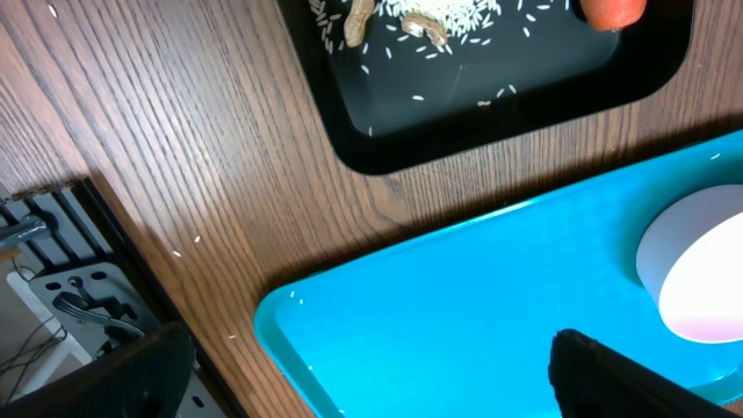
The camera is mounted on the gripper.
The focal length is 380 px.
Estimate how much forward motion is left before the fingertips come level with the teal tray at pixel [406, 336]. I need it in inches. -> About 7.0 inches
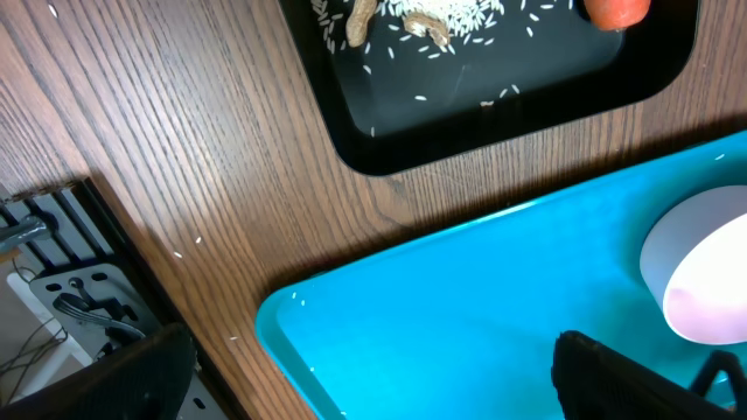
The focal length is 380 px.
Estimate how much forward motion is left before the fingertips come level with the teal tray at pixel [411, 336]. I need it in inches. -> About 7.0 inches
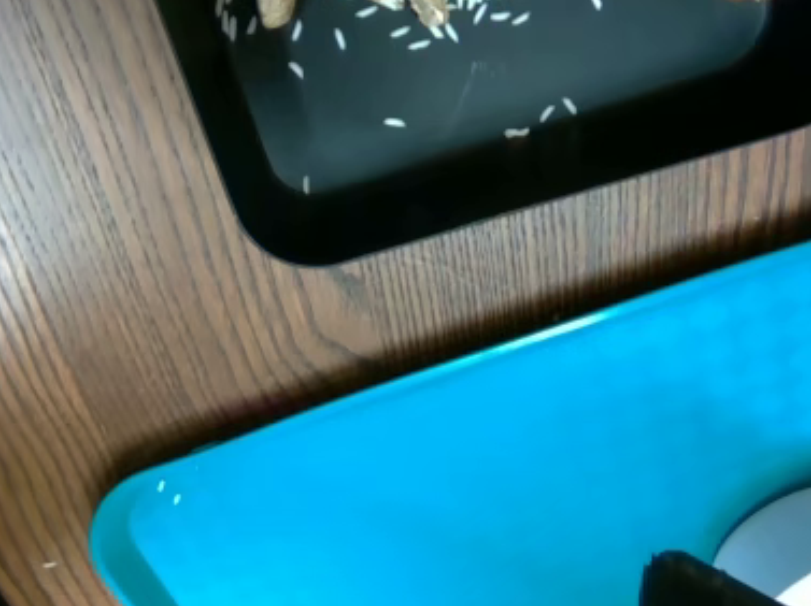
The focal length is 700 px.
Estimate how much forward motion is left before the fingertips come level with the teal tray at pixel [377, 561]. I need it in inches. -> About 7.0 inches
